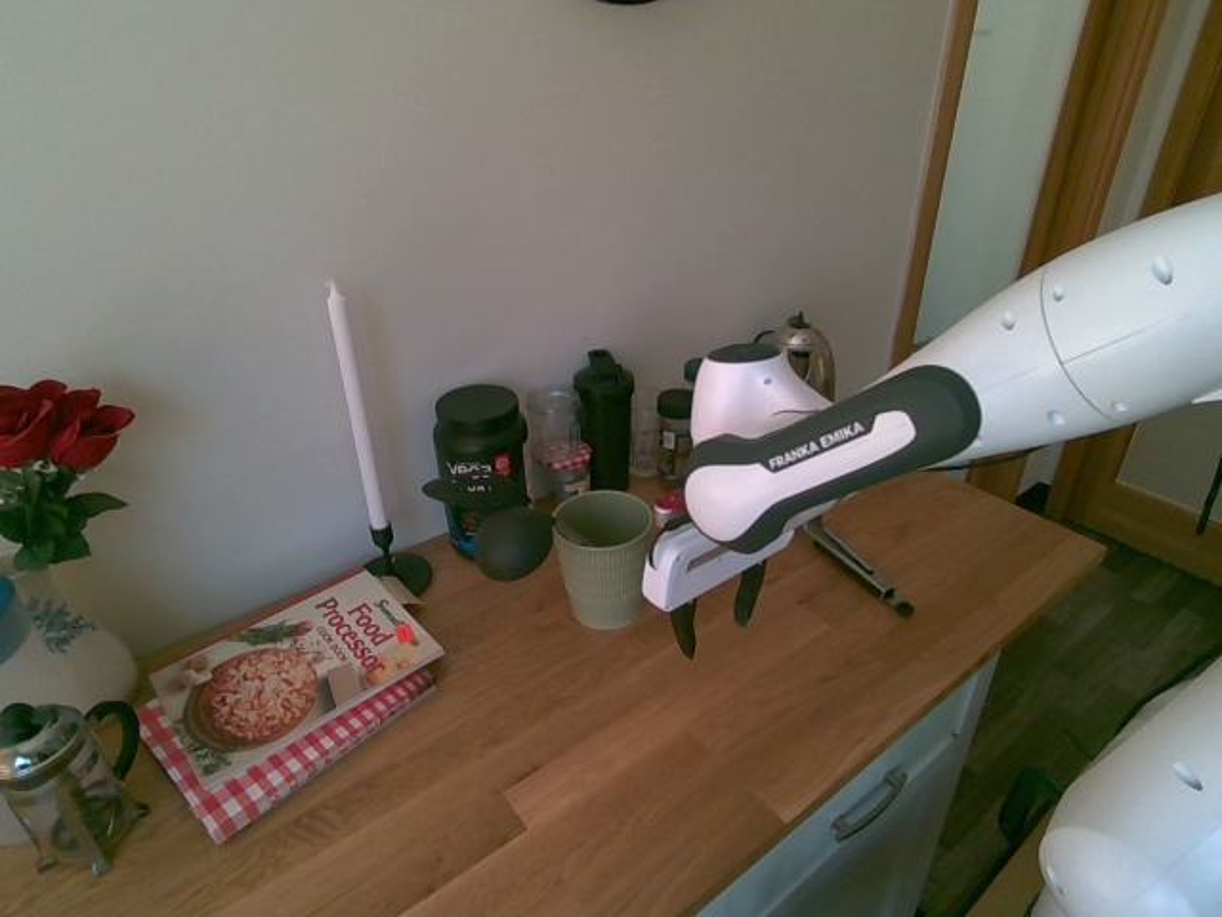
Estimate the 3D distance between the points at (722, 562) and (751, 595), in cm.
9.8
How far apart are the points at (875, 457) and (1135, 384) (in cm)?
14.9
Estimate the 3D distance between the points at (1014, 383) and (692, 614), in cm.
43.4
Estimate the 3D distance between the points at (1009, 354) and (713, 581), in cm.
40.6
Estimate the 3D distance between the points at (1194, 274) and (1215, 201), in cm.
4.3
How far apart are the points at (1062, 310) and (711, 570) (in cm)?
42.9
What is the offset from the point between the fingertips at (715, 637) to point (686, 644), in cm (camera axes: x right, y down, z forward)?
-3.7, -0.1, -4.1
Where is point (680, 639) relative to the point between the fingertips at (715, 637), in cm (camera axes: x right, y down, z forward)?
-4.3, -0.6, -3.5
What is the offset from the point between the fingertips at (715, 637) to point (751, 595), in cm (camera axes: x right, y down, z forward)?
4.0, -5.0, -0.9
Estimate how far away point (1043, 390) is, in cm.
45.0
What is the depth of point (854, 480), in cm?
52.0
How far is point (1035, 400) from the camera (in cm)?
45.4
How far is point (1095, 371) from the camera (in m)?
0.426
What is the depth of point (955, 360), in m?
0.473
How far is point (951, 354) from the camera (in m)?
0.476
